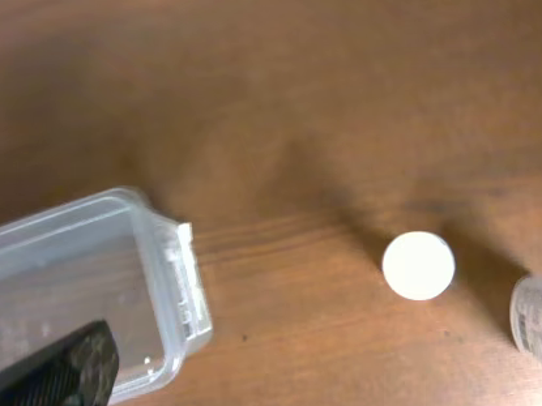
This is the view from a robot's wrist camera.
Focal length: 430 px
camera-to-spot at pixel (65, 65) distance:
443 millimetres.
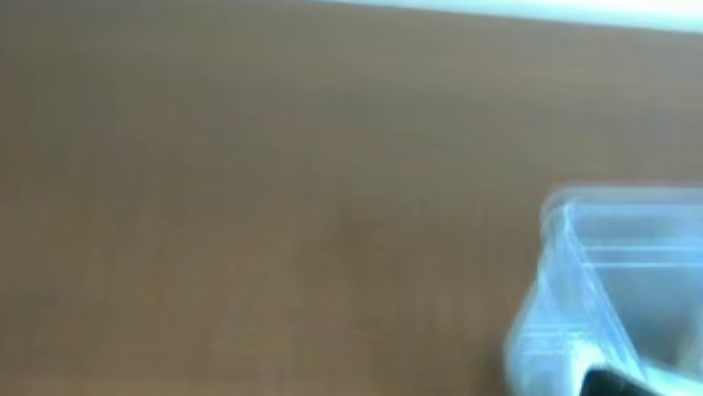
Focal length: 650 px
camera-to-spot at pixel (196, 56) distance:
497 millimetres.
